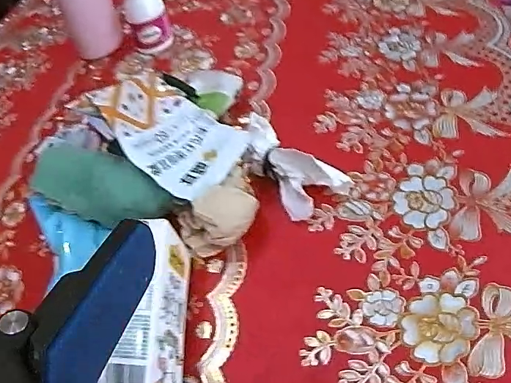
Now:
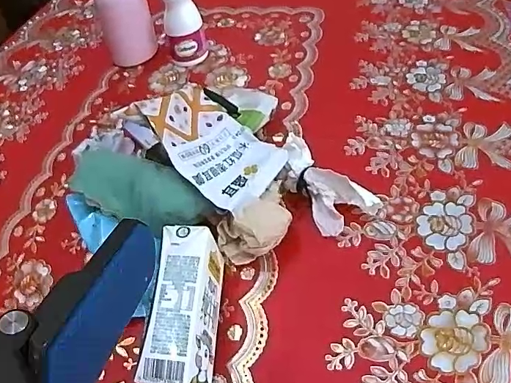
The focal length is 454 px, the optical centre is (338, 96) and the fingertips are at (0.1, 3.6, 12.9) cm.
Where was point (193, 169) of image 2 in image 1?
[148, 158]
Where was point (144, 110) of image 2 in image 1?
[96, 101]
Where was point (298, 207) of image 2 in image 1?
[266, 191]
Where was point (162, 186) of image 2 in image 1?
[119, 179]
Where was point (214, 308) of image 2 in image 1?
[179, 305]
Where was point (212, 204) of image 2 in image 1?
[170, 194]
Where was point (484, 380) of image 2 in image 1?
[473, 369]
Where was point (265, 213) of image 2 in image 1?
[226, 200]
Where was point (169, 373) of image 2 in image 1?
[130, 378]
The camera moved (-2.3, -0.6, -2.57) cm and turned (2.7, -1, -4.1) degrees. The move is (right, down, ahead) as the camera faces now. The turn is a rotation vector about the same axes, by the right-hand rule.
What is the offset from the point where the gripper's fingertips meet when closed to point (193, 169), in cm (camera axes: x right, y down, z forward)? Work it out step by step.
Same point in image 1: (148, 158)
Lens distortion: too large to triangulate
Depth by eye ~ 32.2 cm
Right of the camera ~ -10.8 cm
Down from the camera ~ 5.4 cm
From the fingertips = (right, down, depth) - fingertips = (-10.8, 5.4, 32.2) - (0.1, 3.6, 12.9) = (-10.9, 1.8, 19.3) cm
Between the fingers? no
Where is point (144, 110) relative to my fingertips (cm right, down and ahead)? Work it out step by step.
Same point in image 1: (96, 101)
Lens distortion: too large to triangulate
Depth by eye ~ 32.6 cm
Right of the camera ~ -14.9 cm
Down from the camera ~ 1.1 cm
From the fingertips = (right, down, depth) - fingertips = (-14.9, 1.1, 32.6) - (0.1, 3.6, 12.9) = (-15.0, -2.5, 19.7) cm
Between the fingers? no
